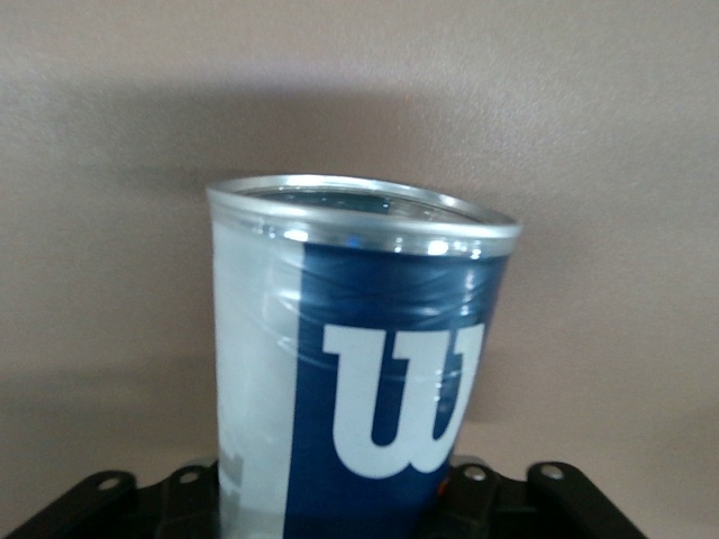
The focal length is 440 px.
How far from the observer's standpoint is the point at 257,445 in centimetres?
9.5

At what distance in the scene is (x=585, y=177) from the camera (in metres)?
0.145

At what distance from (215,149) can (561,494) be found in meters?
0.138

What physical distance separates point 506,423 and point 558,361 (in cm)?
3.3

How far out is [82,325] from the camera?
0.164 metres

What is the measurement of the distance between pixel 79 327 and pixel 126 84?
0.091 m

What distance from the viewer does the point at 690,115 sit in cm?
13.9

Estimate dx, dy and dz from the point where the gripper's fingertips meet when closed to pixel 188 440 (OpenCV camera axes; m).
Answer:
(-0.061, 0.011, 0.015)

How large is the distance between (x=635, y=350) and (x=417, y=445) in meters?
0.115

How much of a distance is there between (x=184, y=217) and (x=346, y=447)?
0.100 metres

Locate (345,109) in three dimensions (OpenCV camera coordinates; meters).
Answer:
(-0.005, -0.052, 0.139)

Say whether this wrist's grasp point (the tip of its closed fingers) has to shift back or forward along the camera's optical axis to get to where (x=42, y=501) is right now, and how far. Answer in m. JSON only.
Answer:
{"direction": "forward", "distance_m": 0.025}

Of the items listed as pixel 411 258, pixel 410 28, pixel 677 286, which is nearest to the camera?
pixel 411 258

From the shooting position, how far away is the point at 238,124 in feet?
0.463

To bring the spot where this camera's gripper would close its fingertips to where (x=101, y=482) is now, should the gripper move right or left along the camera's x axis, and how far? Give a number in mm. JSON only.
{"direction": "left", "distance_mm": 54}

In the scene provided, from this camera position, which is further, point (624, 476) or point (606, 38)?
point (624, 476)

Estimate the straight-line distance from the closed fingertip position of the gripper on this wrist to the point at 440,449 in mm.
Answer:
71

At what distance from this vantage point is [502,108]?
13.9 cm

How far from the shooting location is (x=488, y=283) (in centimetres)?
10.3

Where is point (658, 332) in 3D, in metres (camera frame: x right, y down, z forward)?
(0.112, 0.023, 0.162)

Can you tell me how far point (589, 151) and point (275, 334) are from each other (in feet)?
0.391

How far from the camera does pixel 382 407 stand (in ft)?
0.299

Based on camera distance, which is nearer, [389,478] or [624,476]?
[389,478]

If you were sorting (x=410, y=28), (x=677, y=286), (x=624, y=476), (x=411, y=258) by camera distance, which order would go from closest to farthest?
(x=411, y=258)
(x=410, y=28)
(x=677, y=286)
(x=624, y=476)

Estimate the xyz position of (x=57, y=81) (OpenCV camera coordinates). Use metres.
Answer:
(-0.097, -0.061, 0.138)

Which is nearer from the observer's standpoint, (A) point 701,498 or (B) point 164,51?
(B) point 164,51

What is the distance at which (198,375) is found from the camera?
17.0cm
